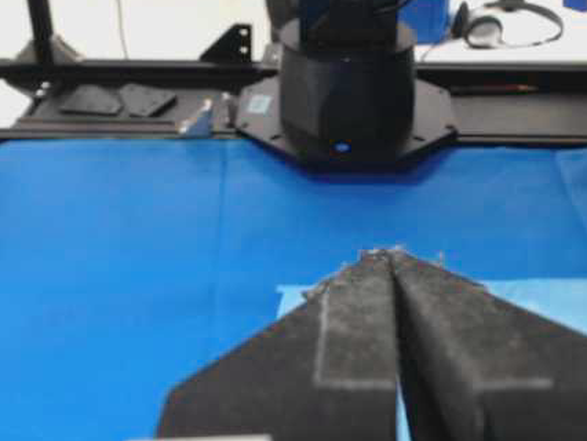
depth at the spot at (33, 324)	23 inches
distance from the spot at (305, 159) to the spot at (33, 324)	10 inches
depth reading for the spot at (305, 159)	29 inches
